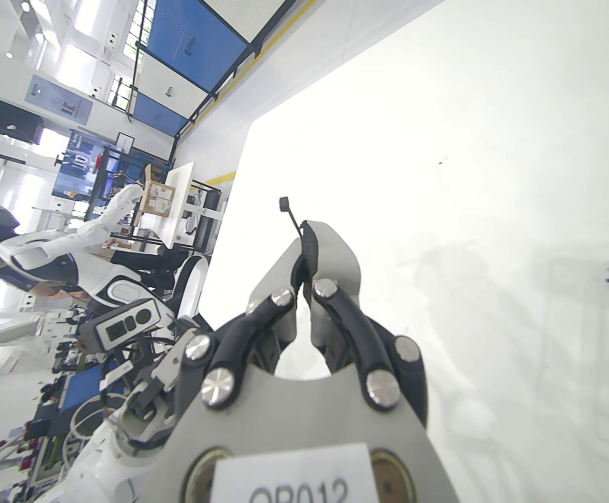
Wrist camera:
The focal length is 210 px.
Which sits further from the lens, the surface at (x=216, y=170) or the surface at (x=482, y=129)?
The surface at (x=216, y=170).
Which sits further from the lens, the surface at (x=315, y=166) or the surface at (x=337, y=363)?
The surface at (x=315, y=166).
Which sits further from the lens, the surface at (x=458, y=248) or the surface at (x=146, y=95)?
The surface at (x=146, y=95).
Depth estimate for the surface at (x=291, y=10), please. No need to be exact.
Roughly 2116 mm.
